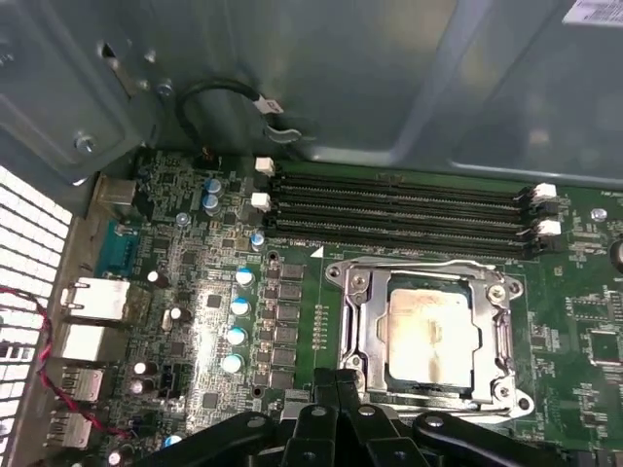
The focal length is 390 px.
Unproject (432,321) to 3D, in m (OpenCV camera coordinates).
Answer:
(0.059, 0.040, 0.185)

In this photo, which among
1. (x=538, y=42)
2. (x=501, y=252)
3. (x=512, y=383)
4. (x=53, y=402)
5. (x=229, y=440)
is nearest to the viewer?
(x=229, y=440)

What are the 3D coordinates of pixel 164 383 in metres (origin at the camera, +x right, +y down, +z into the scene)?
(-0.065, 0.065, 0.172)

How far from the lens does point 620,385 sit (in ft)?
0.613

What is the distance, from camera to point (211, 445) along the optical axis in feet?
0.311

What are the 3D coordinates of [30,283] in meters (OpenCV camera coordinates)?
(-0.104, 0.017, 0.142)

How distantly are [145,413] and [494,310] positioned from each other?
0.173 metres

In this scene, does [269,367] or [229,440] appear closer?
[229,440]

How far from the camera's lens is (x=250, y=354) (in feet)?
0.605

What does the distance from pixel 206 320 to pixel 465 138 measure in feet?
0.510

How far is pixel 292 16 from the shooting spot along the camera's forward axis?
0.441 feet

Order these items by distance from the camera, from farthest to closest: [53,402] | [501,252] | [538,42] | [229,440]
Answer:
[501,252] > [53,402] > [538,42] > [229,440]

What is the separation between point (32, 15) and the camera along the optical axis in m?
0.102

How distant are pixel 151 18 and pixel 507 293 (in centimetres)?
19.7

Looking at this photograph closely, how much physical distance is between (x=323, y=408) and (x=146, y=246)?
0.130 metres

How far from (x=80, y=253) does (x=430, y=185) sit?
178mm

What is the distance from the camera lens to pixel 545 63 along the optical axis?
0.141 metres

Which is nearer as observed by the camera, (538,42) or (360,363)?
(538,42)

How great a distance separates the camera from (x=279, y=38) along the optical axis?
144 mm

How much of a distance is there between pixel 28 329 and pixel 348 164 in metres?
0.166

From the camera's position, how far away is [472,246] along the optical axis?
20.4cm

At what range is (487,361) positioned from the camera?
0.181 meters

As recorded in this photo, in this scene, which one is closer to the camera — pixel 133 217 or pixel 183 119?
pixel 183 119
